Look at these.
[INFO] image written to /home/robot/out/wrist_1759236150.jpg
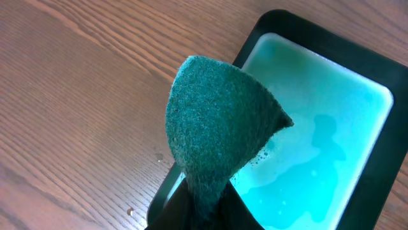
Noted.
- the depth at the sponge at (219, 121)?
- about 7.4 centimetres
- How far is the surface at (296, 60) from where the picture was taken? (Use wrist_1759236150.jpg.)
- about 24.9 centimetres
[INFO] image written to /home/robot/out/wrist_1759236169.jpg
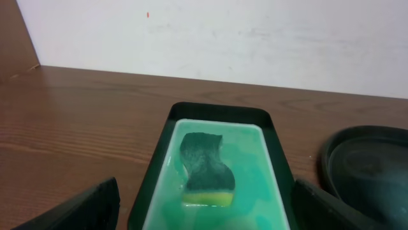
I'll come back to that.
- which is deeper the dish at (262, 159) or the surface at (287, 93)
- the surface at (287, 93)
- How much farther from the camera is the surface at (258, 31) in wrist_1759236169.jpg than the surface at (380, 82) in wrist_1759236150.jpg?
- 29.3 centimetres
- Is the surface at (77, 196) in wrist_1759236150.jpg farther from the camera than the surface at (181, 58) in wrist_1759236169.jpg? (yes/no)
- no
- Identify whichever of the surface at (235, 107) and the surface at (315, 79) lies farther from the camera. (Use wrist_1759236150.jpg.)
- the surface at (315, 79)
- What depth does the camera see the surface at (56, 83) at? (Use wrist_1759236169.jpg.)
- about 53.1 centimetres
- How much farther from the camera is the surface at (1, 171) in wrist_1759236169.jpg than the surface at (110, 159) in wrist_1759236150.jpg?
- 4.3 centimetres
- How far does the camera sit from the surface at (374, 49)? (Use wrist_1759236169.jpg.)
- about 53.1 centimetres
